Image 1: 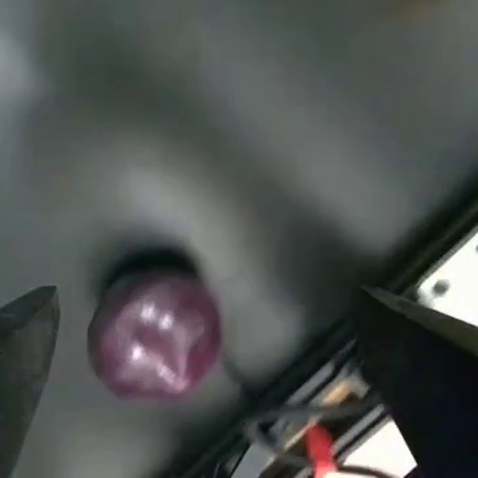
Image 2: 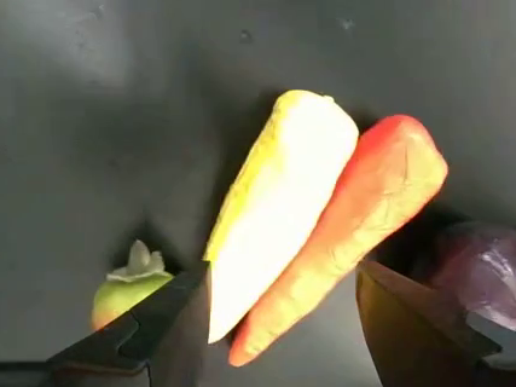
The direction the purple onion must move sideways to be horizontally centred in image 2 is left.
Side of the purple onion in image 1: left.
